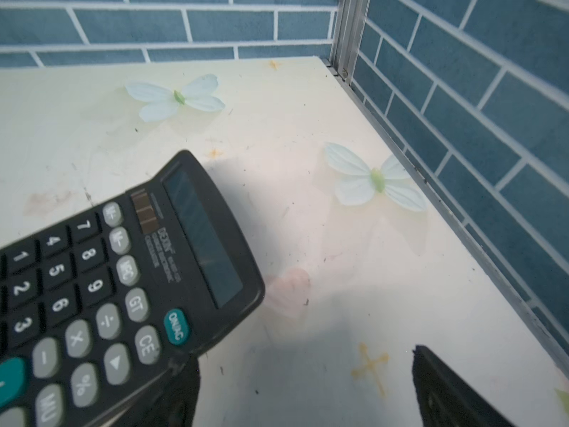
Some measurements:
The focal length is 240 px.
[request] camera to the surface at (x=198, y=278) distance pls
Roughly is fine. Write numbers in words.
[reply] Fourteen centimetres
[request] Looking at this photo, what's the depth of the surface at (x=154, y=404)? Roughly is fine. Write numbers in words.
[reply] Seven centimetres
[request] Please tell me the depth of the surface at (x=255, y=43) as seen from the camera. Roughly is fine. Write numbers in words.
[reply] Thirty-seven centimetres
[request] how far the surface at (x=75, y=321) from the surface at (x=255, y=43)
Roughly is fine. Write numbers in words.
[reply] Thirty-eight centimetres
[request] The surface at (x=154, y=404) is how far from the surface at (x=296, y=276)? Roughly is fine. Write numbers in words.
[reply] Eleven centimetres
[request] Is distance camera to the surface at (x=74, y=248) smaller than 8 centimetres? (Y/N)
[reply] N
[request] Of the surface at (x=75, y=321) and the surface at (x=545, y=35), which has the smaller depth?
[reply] The surface at (x=75, y=321)
